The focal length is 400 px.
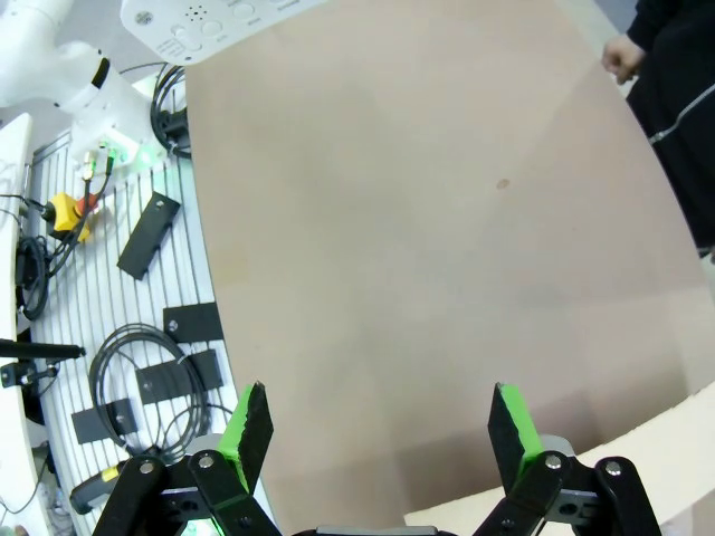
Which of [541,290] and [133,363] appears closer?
[541,290]

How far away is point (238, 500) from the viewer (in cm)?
8.0

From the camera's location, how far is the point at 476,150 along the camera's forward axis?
1.480 feet

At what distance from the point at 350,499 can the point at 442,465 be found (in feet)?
0.349

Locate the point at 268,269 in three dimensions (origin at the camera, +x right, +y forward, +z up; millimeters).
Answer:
(-101, 452, 9)

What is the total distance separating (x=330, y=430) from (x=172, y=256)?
1.354 ft

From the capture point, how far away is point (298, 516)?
39.4cm

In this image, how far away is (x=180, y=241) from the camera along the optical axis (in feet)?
2.101

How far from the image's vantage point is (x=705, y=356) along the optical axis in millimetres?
368

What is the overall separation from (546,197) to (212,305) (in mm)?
492

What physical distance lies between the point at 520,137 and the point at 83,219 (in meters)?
0.716

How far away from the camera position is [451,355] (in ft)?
1.349

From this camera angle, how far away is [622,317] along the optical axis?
15.50 inches

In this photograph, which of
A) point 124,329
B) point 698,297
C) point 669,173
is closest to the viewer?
point 698,297

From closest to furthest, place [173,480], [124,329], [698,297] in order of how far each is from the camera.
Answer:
[173,480] → [698,297] → [124,329]

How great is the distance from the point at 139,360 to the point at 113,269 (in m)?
0.177

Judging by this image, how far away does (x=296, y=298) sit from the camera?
1.450 ft

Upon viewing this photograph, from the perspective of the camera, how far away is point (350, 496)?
0.393m

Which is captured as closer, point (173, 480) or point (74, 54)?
point (173, 480)

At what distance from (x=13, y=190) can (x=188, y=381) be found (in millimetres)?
590

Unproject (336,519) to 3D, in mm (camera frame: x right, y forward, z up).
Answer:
(-23, 389, -264)

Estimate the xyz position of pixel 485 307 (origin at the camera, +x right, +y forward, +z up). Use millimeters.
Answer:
(135, 416, -32)

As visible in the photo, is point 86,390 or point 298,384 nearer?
point 298,384
